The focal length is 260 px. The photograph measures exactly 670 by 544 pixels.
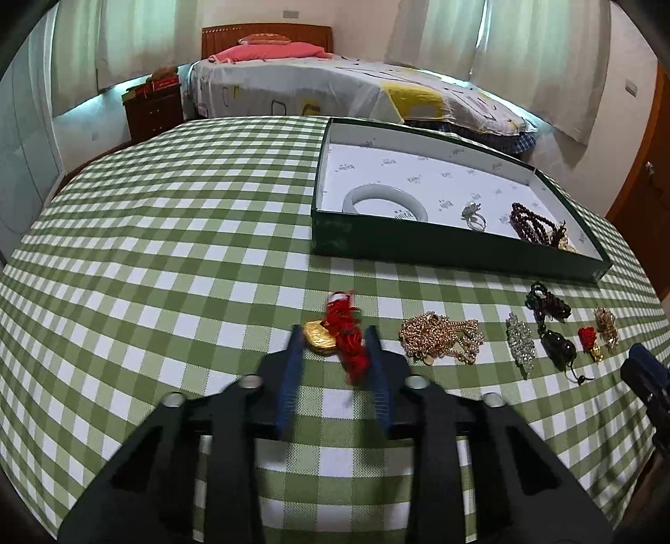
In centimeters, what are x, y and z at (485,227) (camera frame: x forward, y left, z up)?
(21.2, -14.1, 4.0)

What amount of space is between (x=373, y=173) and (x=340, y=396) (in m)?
0.217

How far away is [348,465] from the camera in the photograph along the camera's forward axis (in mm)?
89

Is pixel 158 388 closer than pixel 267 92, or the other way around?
pixel 158 388

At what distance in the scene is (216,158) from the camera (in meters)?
0.262

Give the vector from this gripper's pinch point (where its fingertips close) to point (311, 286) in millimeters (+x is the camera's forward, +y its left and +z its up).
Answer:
(23, 14, 25)

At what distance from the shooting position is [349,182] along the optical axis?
0.237 m

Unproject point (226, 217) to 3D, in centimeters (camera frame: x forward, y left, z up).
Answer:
(18.9, 8.7, 4.2)

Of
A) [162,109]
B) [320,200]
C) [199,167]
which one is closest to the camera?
[320,200]

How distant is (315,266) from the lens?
0.538 ft

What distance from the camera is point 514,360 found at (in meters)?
0.127

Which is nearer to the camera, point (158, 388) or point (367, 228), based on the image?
point (158, 388)

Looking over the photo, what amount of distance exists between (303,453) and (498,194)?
1.099 feet

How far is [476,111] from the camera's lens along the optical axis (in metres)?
0.723

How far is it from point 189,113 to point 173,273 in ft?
7.466

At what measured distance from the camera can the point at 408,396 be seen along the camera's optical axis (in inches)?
2.84

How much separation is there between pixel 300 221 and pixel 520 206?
24.2 cm

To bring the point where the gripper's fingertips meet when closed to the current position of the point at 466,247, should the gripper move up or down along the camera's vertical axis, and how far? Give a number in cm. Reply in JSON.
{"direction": "up", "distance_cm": 5.0}

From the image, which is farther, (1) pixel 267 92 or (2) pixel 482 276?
(1) pixel 267 92

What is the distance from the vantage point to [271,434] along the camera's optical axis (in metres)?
0.062

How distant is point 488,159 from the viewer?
0.986ft

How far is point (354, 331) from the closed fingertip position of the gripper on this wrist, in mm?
13

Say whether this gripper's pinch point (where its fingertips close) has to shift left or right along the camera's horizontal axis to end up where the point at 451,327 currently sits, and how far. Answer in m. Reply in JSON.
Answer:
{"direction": "right", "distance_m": 0.068}

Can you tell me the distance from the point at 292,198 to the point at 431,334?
0.154 meters

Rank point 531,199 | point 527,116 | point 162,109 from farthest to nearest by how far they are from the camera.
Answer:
point 162,109
point 527,116
point 531,199

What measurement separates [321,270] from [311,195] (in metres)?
0.087

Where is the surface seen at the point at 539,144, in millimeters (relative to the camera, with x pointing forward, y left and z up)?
(1122, -1316, 806)
